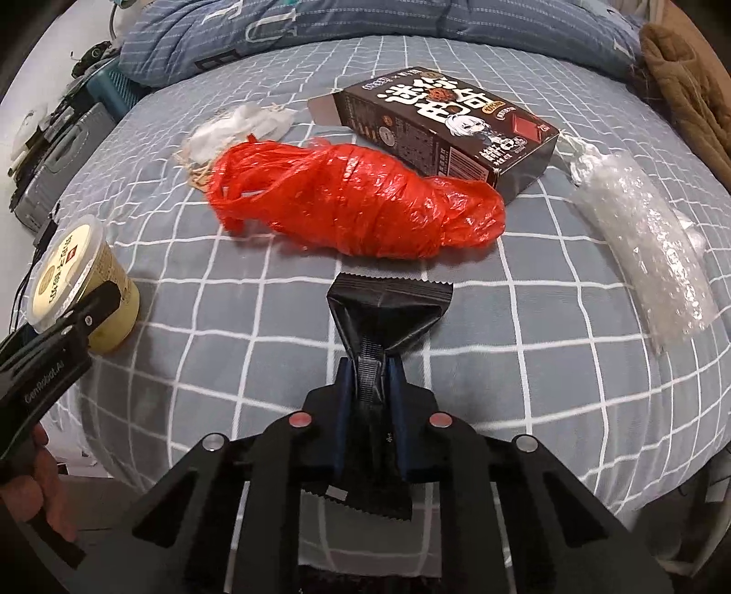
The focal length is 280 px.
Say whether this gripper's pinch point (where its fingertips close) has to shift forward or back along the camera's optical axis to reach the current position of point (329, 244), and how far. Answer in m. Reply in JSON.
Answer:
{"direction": "forward", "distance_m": 0.024}

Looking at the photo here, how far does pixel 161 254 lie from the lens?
7.17 inches

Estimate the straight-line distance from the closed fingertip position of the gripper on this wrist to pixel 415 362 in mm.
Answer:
21

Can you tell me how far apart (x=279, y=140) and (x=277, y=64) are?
1.305 ft

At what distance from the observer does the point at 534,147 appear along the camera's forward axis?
13.5 cm

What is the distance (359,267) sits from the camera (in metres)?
0.16

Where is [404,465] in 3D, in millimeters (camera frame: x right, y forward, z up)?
(9, 64, -44)

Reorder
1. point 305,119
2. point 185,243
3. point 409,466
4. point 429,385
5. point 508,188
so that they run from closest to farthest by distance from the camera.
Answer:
1. point 409,466
2. point 429,385
3. point 508,188
4. point 185,243
5. point 305,119

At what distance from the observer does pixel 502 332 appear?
0.13 meters

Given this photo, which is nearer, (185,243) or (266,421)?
(266,421)

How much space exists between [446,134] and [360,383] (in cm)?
14.4

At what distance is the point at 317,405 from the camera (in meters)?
0.09

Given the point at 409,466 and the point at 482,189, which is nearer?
the point at 409,466

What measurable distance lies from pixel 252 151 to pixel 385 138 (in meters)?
0.10

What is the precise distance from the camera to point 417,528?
0.313 ft

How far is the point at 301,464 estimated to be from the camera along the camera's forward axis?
0.06 metres

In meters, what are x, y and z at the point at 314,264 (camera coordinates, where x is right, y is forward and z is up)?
(-0.034, 0.165, 0.020)

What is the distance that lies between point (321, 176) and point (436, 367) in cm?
10.9

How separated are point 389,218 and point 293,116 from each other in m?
0.20

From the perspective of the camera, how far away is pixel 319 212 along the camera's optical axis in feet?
0.46

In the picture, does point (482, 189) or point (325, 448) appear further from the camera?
point (482, 189)

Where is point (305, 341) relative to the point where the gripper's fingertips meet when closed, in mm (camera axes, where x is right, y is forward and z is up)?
(-36, 13, 14)

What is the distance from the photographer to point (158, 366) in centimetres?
14.0

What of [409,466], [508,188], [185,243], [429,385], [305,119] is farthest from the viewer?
[305,119]

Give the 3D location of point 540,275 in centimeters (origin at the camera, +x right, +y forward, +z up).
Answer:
(10.0, 14.5, 1.3)

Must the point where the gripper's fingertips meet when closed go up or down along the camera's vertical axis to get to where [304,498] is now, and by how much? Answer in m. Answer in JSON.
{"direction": "down", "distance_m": 0.058}

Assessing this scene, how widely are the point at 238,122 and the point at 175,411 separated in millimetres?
242
